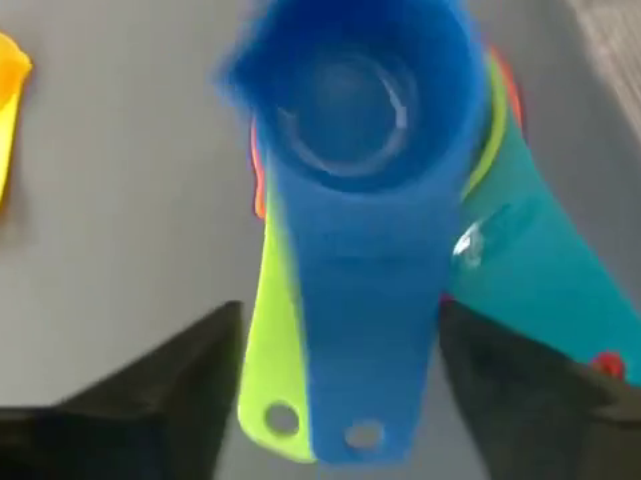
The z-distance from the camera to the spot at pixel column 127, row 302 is 20 centimetres.
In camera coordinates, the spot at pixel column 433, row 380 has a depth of 17 centimetres.
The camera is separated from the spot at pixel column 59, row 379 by 20 centimetres.
